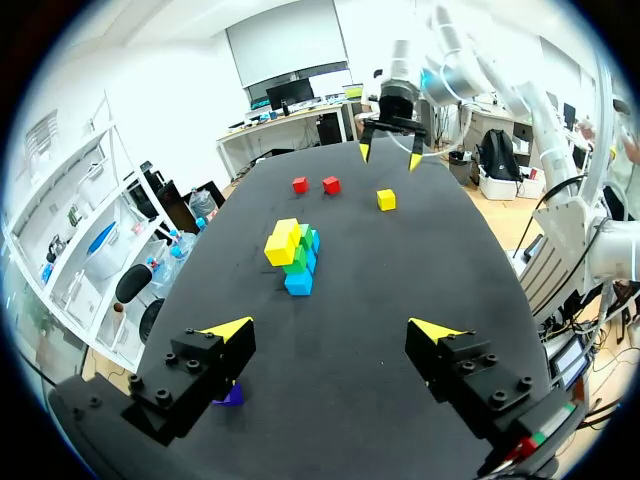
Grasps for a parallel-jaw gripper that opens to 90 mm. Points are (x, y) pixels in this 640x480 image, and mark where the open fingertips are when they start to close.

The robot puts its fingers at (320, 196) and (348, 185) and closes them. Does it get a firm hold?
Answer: Yes

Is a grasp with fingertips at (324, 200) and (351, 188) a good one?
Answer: No

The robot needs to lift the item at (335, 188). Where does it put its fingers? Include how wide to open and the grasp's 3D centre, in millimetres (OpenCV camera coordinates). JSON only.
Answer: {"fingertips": [[316, 193], [345, 183]], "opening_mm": 78, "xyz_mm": [4, -139, 510]}

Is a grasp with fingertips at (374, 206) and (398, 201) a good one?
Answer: Yes

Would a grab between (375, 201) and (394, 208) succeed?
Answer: Yes

